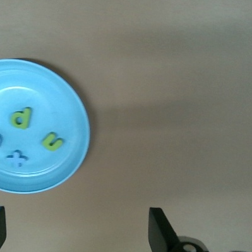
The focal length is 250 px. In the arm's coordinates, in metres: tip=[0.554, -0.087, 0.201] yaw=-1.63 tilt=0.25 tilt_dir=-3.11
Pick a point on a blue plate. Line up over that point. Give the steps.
Blue plate: pixel (16, 140)
Going straight down, the gripper lands at: (81, 128)
Error right in the image ≈ -0.097 m
Error up in the image ≈ -0.021 m
Image right, in the arm's axes = (cos(yaw), sin(yaw)) = (cos(-1.63), sin(-1.63)) = (-0.059, -0.998)
Image up, in the arm's axes = (-sin(yaw), cos(yaw)) = (0.998, -0.059)
Move = error right × image right + error up × image up = -0.097 × (-0.059, -0.998) + (-0.021) × (0.998, -0.059) = (-0.015, 0.098) m
New position = tip + move = (0.554, -0.087) + (-0.015, 0.098) = (0.539, 0.011) m
Distance to move = √((-0.015)² + 0.098²) = 0.099 m
Lined up before moving (within 0.02 m)? 0.099 ≥ 0.02, so no
